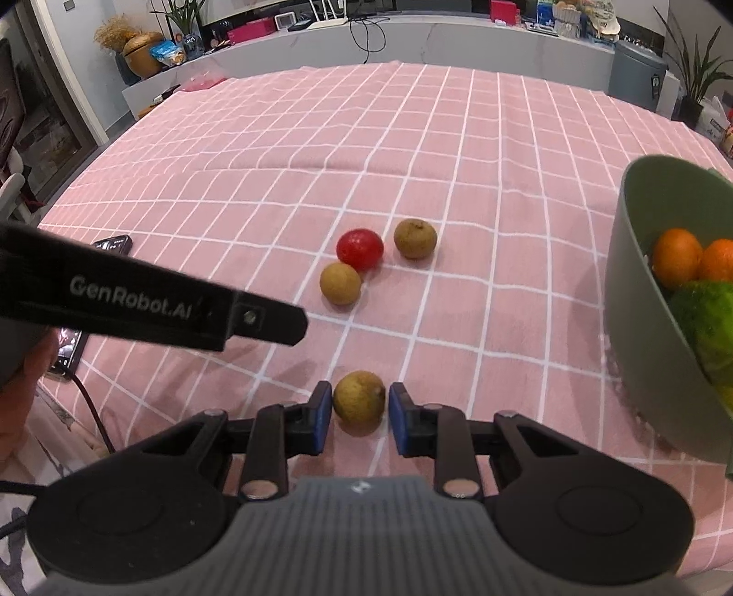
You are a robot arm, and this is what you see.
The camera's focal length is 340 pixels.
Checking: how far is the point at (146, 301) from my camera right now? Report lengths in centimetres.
7.3
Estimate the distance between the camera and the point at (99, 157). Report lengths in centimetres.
49.6
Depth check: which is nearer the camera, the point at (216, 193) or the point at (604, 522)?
point at (604, 522)
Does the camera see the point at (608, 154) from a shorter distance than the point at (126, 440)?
no
